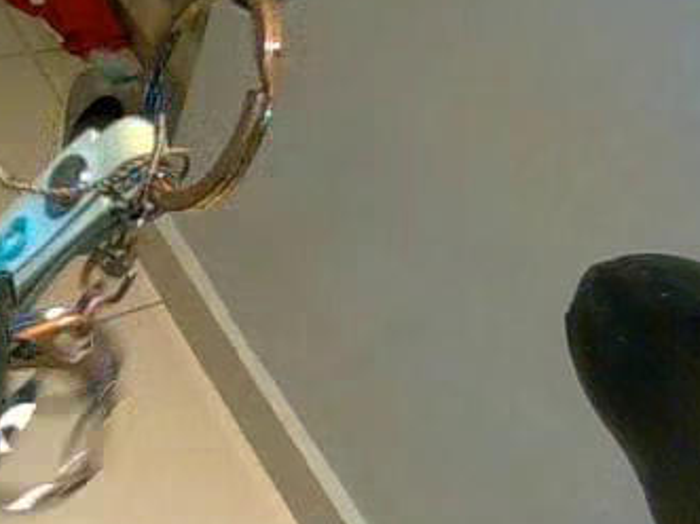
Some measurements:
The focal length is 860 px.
Q1. Depth estimate for point (210, 438), please. I need it in centimetres.
A1. 100.1

Q2. camera to point (648, 389) distance pls
I need it in centimetres.
A2. 9.2

Q3. Estimate depth: point (622, 400). I need it in centimetres.
A3. 9.7

Q4. What distance separates point (333, 487) from the camera (centimetres)?
A4. 94.1

